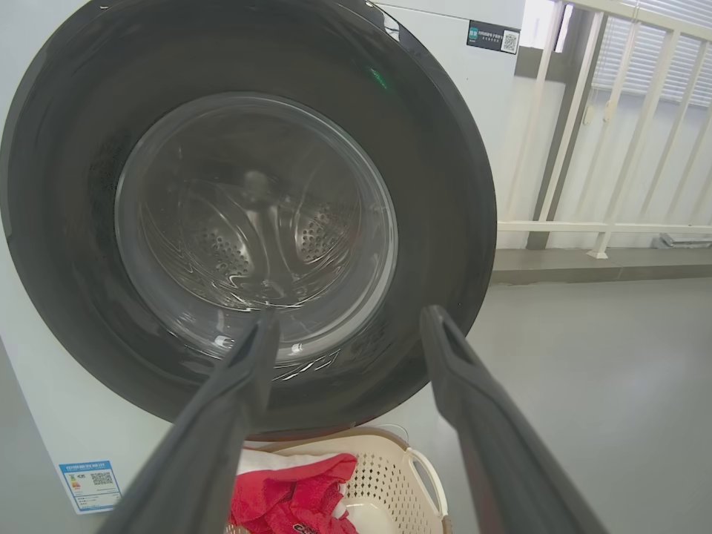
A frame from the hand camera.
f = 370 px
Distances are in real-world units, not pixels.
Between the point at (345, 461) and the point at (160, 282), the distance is 38 cm.
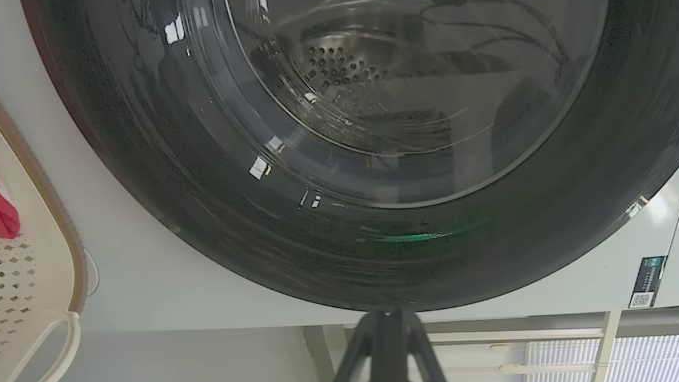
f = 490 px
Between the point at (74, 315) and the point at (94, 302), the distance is 9 cm.
